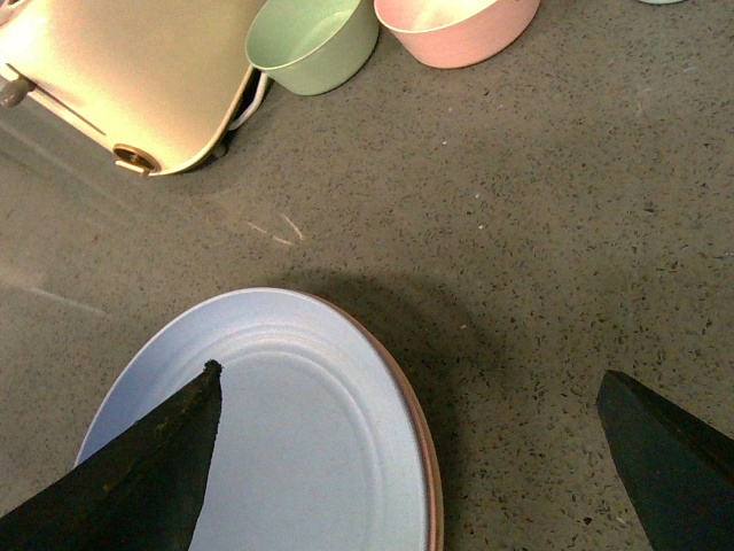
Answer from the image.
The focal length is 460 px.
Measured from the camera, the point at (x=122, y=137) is 14 inches away.
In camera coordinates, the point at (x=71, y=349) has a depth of 16 inches.
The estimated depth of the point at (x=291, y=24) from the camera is 16 inches.
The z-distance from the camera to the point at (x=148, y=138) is 15 inches.
